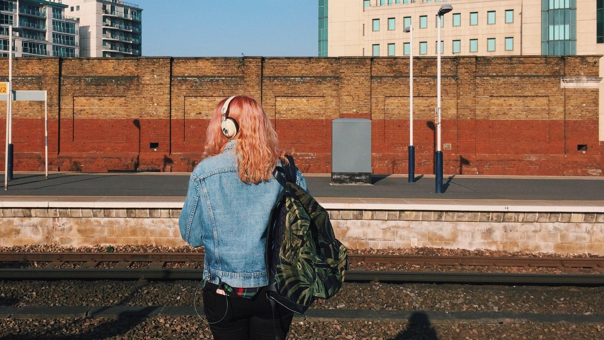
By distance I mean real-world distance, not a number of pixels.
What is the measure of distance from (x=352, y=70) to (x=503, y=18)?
4377 centimetres

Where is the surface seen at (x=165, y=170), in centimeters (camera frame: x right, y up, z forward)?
(-618, -4, 2427)

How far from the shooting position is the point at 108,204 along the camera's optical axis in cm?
1036

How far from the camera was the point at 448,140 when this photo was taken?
23.9 metres

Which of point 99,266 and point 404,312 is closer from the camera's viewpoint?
point 404,312

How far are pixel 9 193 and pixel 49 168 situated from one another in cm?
1133

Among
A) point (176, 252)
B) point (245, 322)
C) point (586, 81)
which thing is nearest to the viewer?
point (245, 322)

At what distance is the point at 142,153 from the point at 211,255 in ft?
75.0

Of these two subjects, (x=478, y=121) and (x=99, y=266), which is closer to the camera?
(x=99, y=266)

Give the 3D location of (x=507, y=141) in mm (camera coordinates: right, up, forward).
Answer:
(9038, 1257, 23707)

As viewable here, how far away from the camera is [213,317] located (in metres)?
2.47

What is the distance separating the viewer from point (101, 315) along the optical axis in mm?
5413

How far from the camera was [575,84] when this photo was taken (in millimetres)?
23363

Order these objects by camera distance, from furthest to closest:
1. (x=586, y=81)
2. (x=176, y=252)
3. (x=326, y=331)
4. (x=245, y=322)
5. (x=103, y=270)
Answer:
(x=586, y=81), (x=176, y=252), (x=103, y=270), (x=326, y=331), (x=245, y=322)

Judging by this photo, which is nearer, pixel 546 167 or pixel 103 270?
pixel 103 270

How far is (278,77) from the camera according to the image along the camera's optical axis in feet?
79.1

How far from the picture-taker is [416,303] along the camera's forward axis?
6846mm

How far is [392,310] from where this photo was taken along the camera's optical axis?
5.66 metres

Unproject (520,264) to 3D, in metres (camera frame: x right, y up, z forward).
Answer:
(3.63, -1.57, 8.99)

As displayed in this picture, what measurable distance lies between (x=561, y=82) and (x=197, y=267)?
20364mm

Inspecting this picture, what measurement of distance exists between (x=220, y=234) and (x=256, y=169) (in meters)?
0.34

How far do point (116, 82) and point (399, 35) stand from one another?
46494 millimetres

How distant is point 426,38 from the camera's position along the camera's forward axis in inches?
2513
